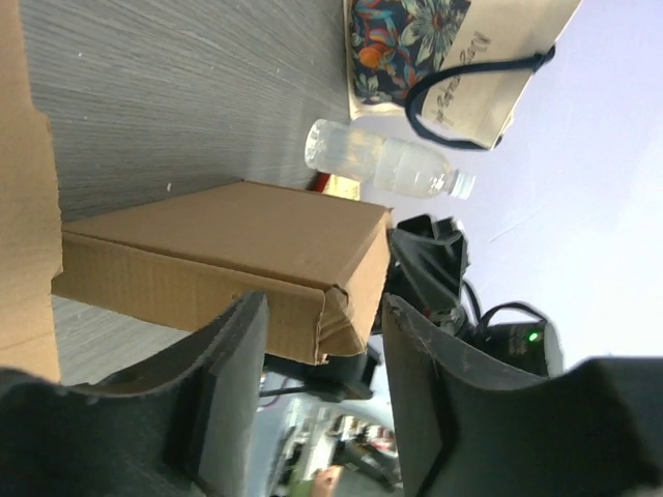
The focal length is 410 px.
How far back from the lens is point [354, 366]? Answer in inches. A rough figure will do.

20 inches or so.

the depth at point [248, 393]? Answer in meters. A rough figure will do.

Point [248, 393] sits about 0.11 meters away.

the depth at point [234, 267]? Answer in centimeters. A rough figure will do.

I'd estimate 16 centimeters.

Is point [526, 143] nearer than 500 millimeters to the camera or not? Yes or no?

no

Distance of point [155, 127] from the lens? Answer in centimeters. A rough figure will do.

Estimated at 23 centimeters.

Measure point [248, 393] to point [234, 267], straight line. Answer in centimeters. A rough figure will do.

approx 6 centimeters

